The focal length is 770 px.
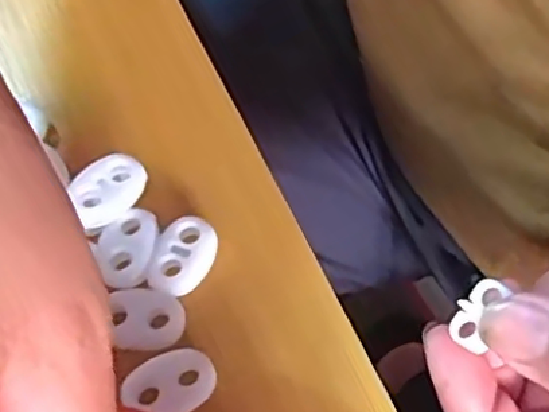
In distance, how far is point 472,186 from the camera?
27.7 centimetres

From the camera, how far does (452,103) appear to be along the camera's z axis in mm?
268

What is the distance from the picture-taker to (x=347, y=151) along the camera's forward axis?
0.332 meters

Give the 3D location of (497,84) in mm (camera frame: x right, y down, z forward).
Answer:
(73, -40, 248)

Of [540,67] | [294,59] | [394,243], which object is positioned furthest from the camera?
[394,243]

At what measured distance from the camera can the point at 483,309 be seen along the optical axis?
18.7cm

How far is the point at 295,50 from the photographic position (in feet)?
1.024

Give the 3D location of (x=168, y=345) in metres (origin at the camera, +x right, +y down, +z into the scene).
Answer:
(-0.026, 0.034, 0.191)

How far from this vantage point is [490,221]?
276mm

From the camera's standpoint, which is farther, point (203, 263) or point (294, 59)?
point (294, 59)

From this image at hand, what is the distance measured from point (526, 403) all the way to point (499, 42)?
11.1 cm

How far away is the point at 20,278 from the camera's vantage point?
0.112 m

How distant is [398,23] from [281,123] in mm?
67

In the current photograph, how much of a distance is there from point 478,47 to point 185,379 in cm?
14.1

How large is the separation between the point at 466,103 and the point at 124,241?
5.11 inches

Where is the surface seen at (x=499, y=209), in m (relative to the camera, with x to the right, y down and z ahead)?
(0.081, 0.001, 0.270)

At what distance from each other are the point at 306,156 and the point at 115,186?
13.4cm

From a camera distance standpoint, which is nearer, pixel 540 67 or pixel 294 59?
pixel 540 67

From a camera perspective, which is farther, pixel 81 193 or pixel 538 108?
pixel 538 108

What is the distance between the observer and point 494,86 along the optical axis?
0.249 m

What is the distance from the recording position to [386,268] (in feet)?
1.249

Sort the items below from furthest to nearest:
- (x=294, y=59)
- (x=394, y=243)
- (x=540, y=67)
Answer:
(x=394, y=243), (x=294, y=59), (x=540, y=67)

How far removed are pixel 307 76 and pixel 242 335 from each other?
5.91 inches
